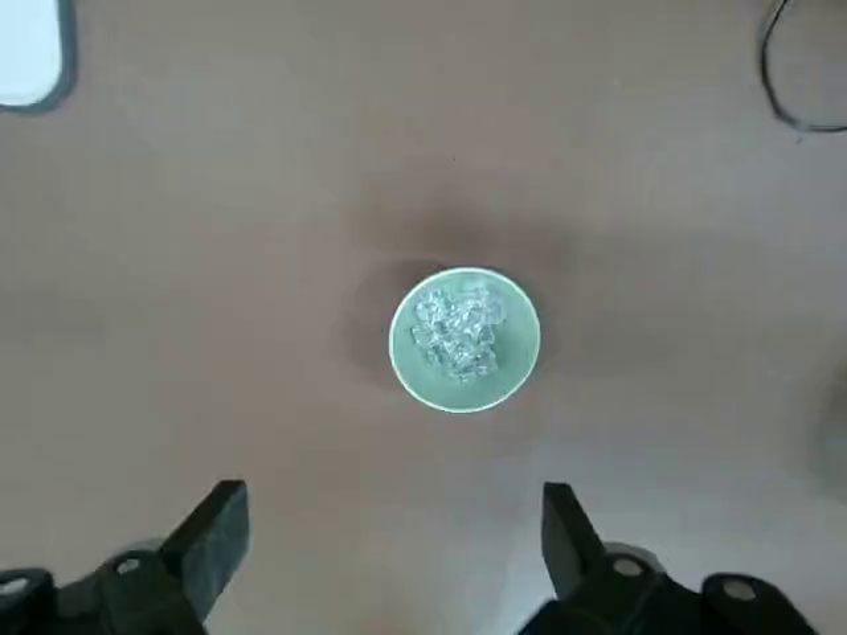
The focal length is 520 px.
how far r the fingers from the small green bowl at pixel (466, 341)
11.0 in
